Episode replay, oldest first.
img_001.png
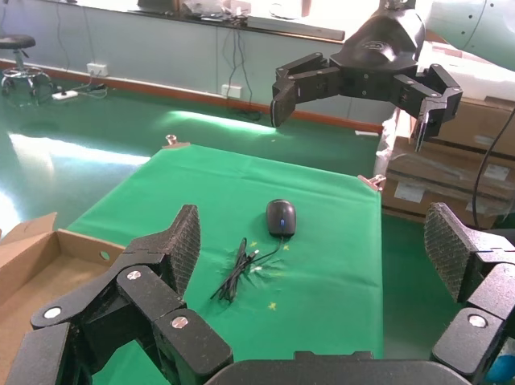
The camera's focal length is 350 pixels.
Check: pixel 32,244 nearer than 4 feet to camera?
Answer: yes
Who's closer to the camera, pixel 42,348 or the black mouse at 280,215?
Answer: pixel 42,348
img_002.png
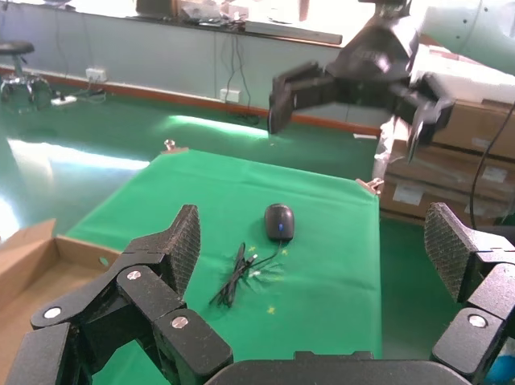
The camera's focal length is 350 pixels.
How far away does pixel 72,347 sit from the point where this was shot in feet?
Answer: 0.3
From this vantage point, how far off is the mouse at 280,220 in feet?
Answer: 1.8
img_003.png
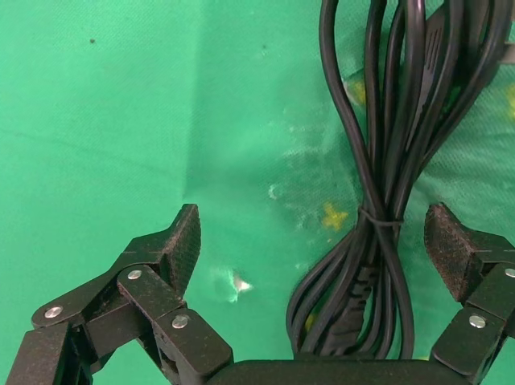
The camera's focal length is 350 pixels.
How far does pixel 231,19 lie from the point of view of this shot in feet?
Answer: 0.5
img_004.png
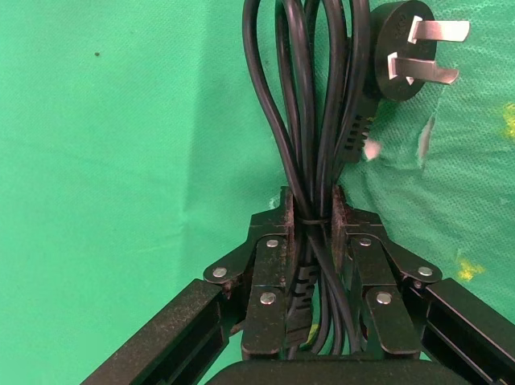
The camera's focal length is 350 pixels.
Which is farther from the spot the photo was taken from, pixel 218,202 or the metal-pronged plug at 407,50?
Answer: pixel 218,202
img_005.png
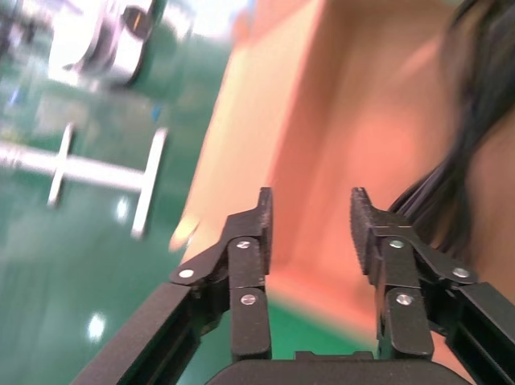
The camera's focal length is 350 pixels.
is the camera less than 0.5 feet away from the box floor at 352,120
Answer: no
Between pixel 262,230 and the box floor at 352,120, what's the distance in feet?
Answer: 0.6
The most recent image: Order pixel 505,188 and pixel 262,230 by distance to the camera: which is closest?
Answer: pixel 262,230
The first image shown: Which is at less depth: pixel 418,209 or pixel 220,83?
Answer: pixel 418,209
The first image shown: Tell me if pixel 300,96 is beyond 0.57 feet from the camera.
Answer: yes
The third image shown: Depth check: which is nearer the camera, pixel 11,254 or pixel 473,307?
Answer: pixel 473,307
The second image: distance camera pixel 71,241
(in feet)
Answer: 1.7
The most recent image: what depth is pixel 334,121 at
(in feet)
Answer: 1.0
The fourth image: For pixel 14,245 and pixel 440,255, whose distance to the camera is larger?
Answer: pixel 14,245
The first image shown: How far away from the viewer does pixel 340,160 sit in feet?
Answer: 8.4
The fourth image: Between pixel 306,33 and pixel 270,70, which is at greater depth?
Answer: pixel 270,70
